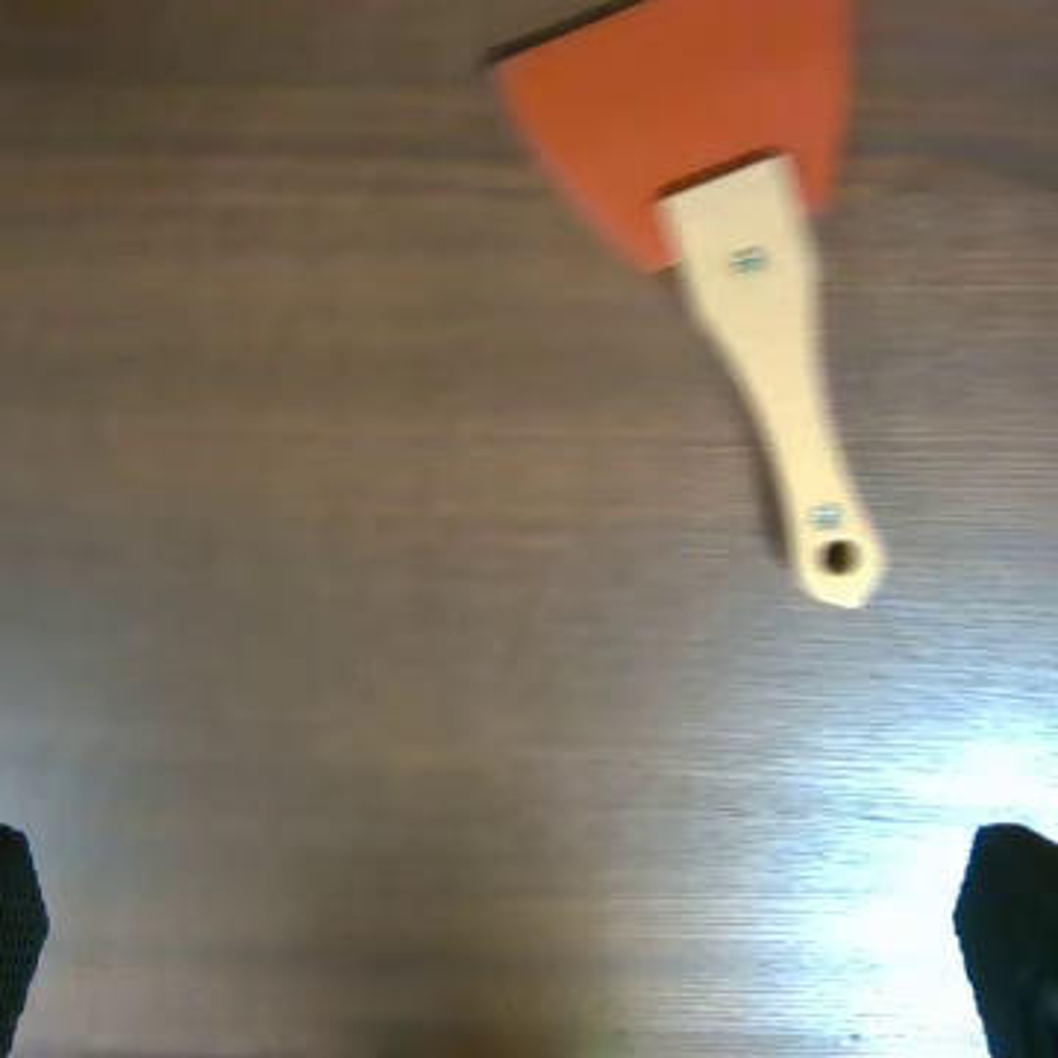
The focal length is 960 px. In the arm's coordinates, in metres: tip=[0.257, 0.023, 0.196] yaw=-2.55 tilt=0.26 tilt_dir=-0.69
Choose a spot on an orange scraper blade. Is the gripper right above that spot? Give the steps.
Orange scraper blade: at (692, 86)
Where the gripper would land: (539, 518)
Gap right in the picture: about 0.042 m
Gap up in the picture: about 0.125 m
Picture right, in the arm's axes = (cos(yaw), sin(yaw)) = (cos(-2.55), sin(-2.55)) = (-0.830, -0.558)
Picture up, in the arm's axes = (-sin(yaw), cos(yaw)) = (0.558, -0.830)
Move = gap right * picture right + gap up * picture up = 0.042 * (-0.830, -0.558) + 0.125 * (0.558, -0.830) = (0.035, -0.127) m
Goal = tip + move = (0.257, 0.023) + (0.035, -0.127) = (0.292, -0.104) m
Length of the move = sqrt(0.035^2 + (-0.127)^2) = 0.132 m
Lined up (within 0.02 m)? 0.132 >= 0.02, so no
